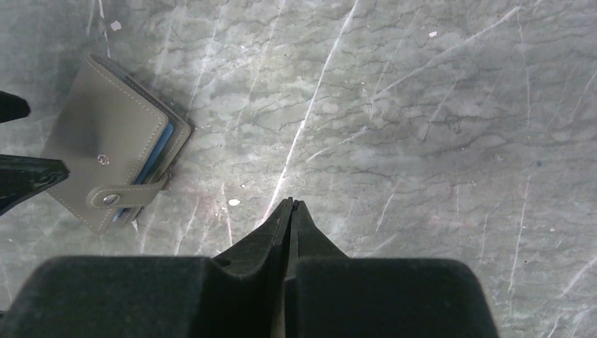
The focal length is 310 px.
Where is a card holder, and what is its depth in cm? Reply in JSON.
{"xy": [119, 135], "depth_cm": 19.6}
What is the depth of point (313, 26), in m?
0.186
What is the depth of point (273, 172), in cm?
21.7
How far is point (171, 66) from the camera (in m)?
0.204
